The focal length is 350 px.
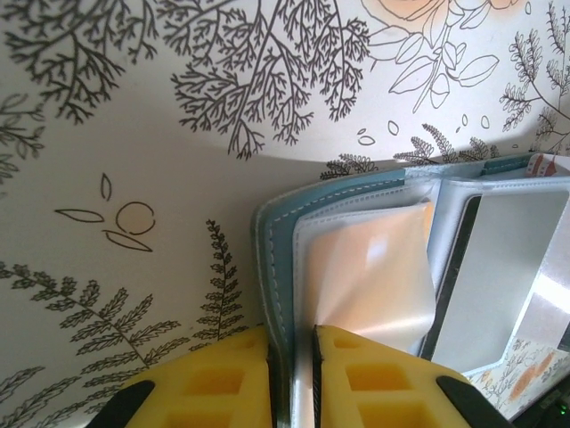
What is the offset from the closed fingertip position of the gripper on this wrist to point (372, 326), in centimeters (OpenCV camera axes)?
(2.3, -0.2, 0.7)

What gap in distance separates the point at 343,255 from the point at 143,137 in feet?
0.18

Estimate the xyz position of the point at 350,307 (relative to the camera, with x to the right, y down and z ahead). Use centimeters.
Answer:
(1.7, 2.5, 9.5)

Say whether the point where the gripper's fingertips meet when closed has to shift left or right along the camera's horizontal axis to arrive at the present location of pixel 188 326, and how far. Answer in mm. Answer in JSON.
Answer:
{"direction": "left", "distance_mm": 27}

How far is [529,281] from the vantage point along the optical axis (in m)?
0.14

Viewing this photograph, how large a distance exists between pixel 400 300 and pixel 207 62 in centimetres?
8.4

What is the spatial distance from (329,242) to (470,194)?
56 mm

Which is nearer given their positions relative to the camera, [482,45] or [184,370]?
[184,370]

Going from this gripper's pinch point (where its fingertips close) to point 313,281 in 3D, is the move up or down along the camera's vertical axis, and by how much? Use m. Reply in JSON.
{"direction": "up", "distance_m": 0.018}

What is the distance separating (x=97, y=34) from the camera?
0.181 feet

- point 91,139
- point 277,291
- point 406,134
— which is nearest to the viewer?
point 91,139

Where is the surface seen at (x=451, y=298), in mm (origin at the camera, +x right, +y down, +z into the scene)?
(61, 31, 129)

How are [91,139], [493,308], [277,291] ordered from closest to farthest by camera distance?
1. [91,139]
2. [277,291]
3. [493,308]

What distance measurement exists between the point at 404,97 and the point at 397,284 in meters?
0.05

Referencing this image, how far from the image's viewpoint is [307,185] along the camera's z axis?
0.09 meters

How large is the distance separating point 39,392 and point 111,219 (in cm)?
4.1

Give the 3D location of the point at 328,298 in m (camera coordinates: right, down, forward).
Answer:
(0.010, 0.022, 0.090)

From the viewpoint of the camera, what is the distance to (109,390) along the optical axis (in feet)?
0.26

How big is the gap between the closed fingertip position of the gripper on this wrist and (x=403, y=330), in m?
0.04

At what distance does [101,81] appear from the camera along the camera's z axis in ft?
0.19

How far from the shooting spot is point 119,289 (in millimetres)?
73

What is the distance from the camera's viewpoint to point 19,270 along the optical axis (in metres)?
0.06

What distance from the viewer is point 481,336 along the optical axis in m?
0.15

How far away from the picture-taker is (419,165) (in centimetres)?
11.2

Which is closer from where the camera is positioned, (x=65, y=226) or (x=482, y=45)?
(x=65, y=226)

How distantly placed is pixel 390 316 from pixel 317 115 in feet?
0.20
